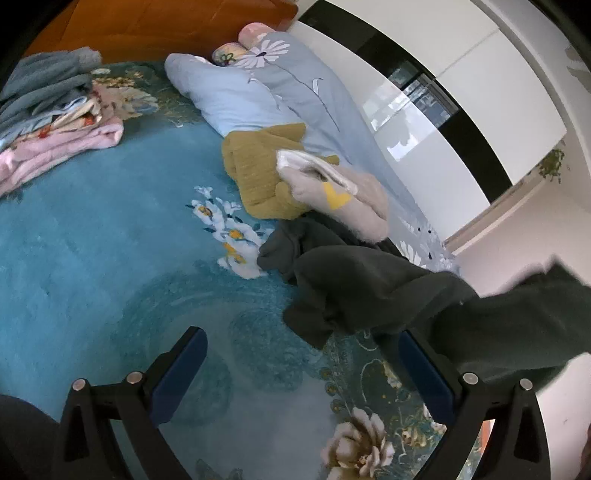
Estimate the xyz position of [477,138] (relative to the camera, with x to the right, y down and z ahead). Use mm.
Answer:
(1463, -874, 1317)

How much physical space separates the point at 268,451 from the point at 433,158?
1.882 metres

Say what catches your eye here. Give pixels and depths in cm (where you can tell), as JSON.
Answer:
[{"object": "beige fleece garment", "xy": [342, 195], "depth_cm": 34.7}, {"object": "dark green garment", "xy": [372, 293]}, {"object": "teal floral bedspread", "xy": [90, 259]}, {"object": "light blue daisy quilt", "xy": [282, 94]}, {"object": "mustard knit", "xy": [259, 173], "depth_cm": 39.9}]

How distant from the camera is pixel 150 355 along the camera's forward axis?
18.2 cm

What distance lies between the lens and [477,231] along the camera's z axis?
269.9 cm

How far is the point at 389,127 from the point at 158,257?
1.714 metres

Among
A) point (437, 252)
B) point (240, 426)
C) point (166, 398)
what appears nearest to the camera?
point (166, 398)

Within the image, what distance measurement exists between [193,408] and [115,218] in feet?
0.842

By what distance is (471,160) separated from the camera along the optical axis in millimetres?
1417

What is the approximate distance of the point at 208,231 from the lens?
0.338 meters

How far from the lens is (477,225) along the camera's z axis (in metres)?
2.722

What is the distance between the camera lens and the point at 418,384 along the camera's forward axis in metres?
0.076

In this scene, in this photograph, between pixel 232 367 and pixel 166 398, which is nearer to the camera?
pixel 166 398

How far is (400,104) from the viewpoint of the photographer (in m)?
1.349

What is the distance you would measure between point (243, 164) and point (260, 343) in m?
0.294

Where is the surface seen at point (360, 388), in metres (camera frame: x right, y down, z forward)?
(0.106, 0.238, 0.307)

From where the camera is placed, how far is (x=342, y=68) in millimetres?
1340
